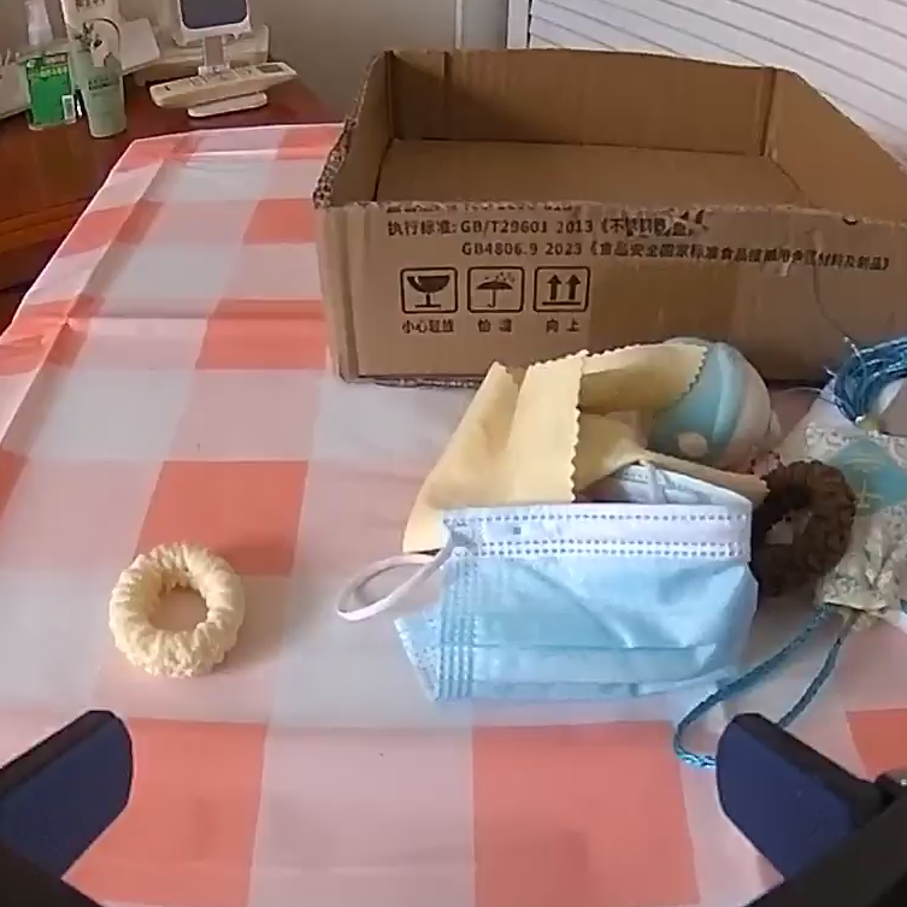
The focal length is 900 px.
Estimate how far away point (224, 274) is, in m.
0.423
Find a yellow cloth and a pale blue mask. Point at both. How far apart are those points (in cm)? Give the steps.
Yellow cloth: pixel (522, 435), depth: about 26.9 cm
Pale blue mask: pixel (582, 604), depth: about 24.3 cm
Difference across the image: about 5.0 cm
Depth difference = 26.9 - 24.3 = 2.6 cm
Straight-line distance = sqrt(difference across the image^2 + depth difference^2) = sqrt(5.0^2 + 2.6^2) = 5.6 cm
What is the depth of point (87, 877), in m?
0.206
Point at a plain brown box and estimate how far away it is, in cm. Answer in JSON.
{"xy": [630, 278], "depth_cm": 31.7}
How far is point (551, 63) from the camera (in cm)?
48.6
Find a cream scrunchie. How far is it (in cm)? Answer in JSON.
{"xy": [175, 612], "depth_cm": 26.9}
